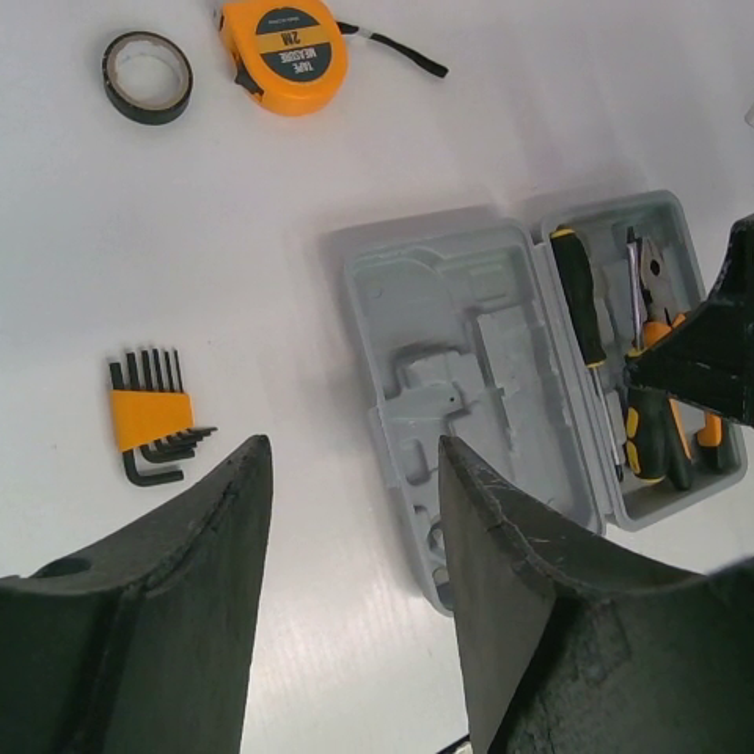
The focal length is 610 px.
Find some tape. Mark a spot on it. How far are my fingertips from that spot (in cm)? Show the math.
Where the fingertips would meet: at (353, 454), depth ≈ 14.9 cm
Tape: at (146, 71), depth ≈ 30.3 cm
Ahead = object depth − fingertip depth = 30.3 − 14.9 = 15.4 cm
Right of the fingertips ≈ -10.6 cm
Down from the fingertips ≈ -17.2 cm
Total distance = √(ahead² + right² + down²) = √(15.4² + (-10.6)² + (-17.2)²) = 25.4 cm
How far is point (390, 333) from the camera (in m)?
0.337
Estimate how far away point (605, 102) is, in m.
0.416
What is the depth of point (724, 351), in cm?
30.0
